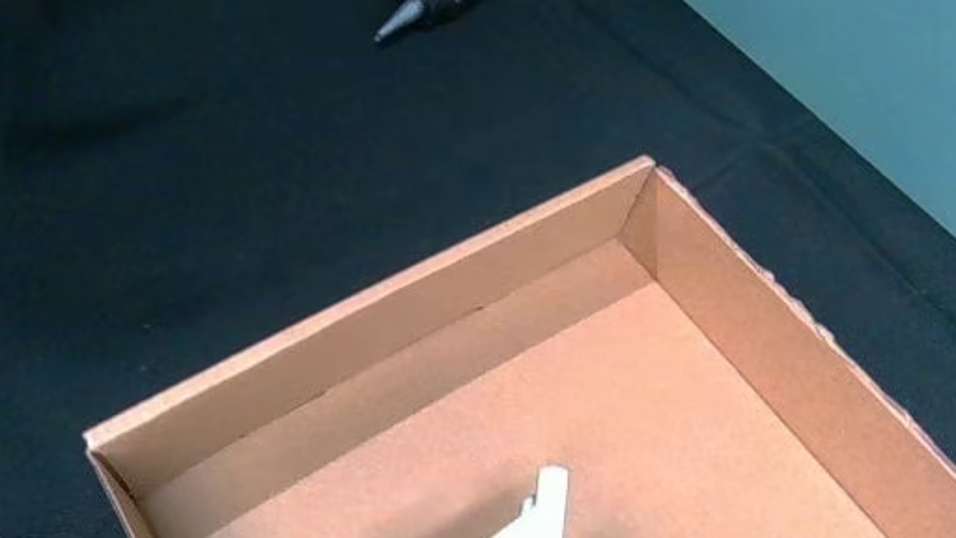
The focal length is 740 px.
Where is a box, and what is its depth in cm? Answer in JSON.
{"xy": [600, 335], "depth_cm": 26.2}
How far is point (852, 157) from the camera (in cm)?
31.9
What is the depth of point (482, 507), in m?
0.227
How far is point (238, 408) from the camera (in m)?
0.214
